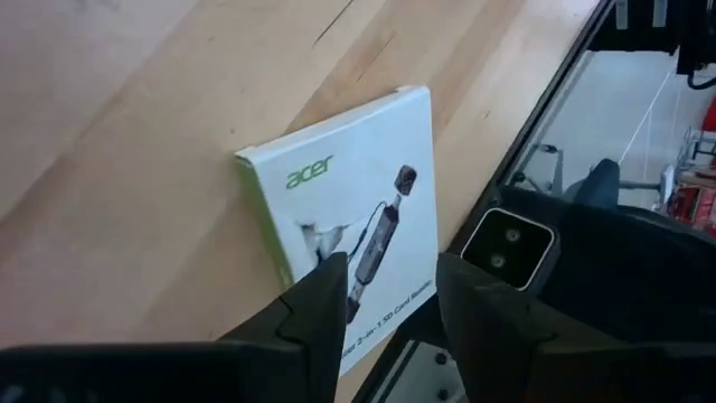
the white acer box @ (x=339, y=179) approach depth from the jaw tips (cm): 3.3
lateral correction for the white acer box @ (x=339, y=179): left
